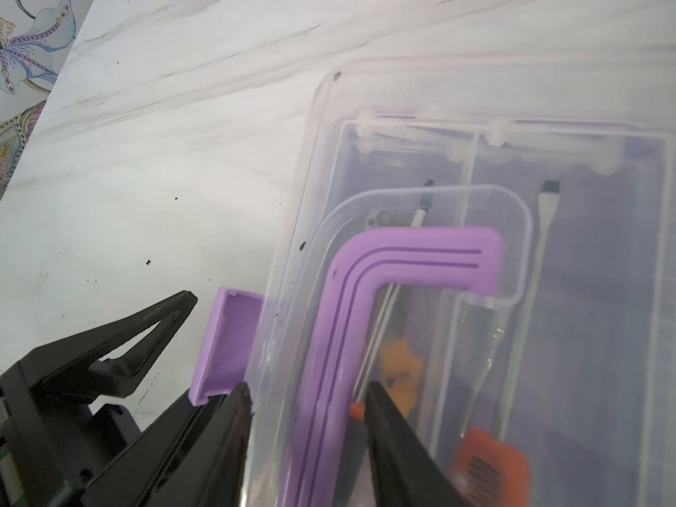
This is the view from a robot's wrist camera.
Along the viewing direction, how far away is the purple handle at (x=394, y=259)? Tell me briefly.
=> It's roughly 0.100 meters from the lens.
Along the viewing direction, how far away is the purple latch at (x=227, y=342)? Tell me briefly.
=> It's roughly 0.143 meters from the lens.
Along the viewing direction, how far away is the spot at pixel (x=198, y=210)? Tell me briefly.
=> It's roughly 0.271 meters from the lens.
